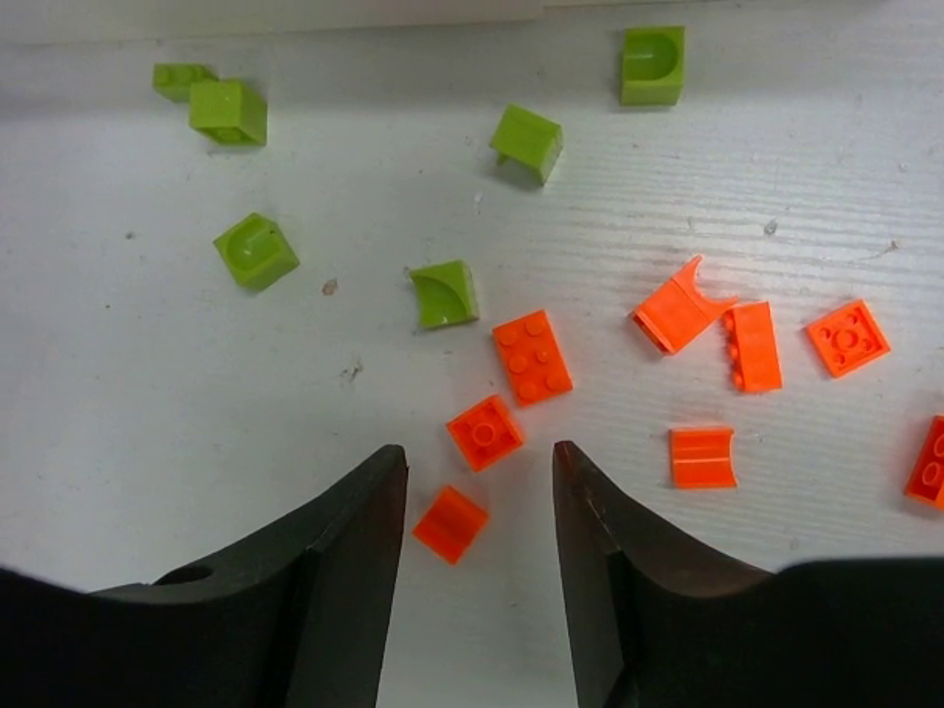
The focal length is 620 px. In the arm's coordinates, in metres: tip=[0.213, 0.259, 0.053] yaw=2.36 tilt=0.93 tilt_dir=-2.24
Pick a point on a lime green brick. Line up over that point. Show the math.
Lime green brick: at (654, 50)
Going straight down, the gripper lands at: (497, 447)
Gap right in the picture ≈ 0.046 m
Gap up in the picture ≈ 0.107 m
Picture right, in the arm's axes = (cos(yaw), sin(yaw)) = (cos(2.36), sin(2.36)) = (-0.710, 0.704)
Picture up, in the arm's axes = (-sin(yaw), cos(yaw)) = (-0.704, -0.710)
Move = gap right × picture right + gap up × picture up = 0.046 × (-0.710, 0.704) + 0.107 × (-0.704, -0.710) = (-0.108, -0.044) m
Target = tip + move = (0.213, 0.259) + (-0.108, -0.044) = (0.105, 0.215) m
Distance to move = √((-0.108)² + (-0.044)²) = 0.117 m
Lined up before moving (within 0.02 m)? 0.117 ≥ 0.02, so no
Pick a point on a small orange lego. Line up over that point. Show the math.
Small orange lego: at (525, 340)
Going straight down, the gripper lands at: (497, 447)
Gap right in the picture ≈ 0.009 m
Gap up in the picture ≈ 0.030 m
Picture right, in the arm's axes = (cos(yaw), sin(yaw)) = (cos(2.36), sin(2.36)) = (-0.710, 0.704)
Picture up, in the arm's axes = (-sin(yaw), cos(yaw)) = (-0.704, -0.710)
Move = gap right × picture right + gap up × picture up = 0.009 × (-0.710, 0.704) + 0.030 × (-0.704, -0.710) = (-0.028, -0.015) m
Target = tip + move = (0.213, 0.259) + (-0.028, -0.015) = (0.185, 0.244) m
Distance to move = √((-0.028)² + (-0.015)²) = 0.032 m
Lined up before moving (within 0.02 m)? 0.032 ≥ 0.02, so no
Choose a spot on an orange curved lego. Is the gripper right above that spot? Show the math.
Orange curved lego: at (674, 314)
Going straight down, the gripper lands at: (497, 447)
Gap right in the picture ≈ 0.049 m
Gap up in the picture ≈ 0.036 m
Picture right, in the arm's axes = (cos(yaw), sin(yaw)) = (cos(2.36), sin(2.36)) = (-0.710, 0.704)
Picture up, in the arm's axes = (-sin(yaw), cos(yaw)) = (-0.704, -0.710)
Move = gap right × picture right + gap up × picture up = 0.049 × (-0.710, 0.704) + 0.036 × (-0.704, -0.710) = (-0.060, 0.009) m
Target = tip + move = (0.213, 0.259) + (-0.060, 0.009) = (0.153, 0.268) m
Distance to move = √((-0.060)² + 0.009²) = 0.061 m
Lined up (within 0.02 m)? 0.061 ≥ 0.02, so no
